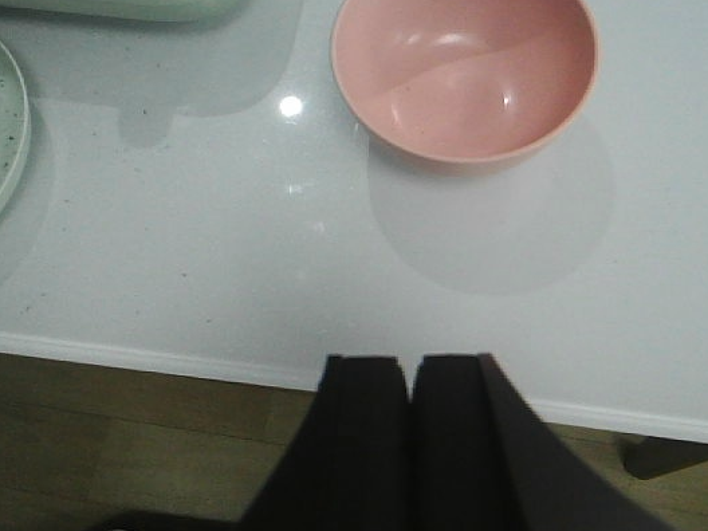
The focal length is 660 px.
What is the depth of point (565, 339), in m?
0.335
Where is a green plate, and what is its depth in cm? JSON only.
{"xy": [2, 105], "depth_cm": 38.6}
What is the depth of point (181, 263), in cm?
35.5
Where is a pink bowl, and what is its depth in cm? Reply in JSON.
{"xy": [463, 44], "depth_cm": 39.0}
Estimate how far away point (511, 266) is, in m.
0.351
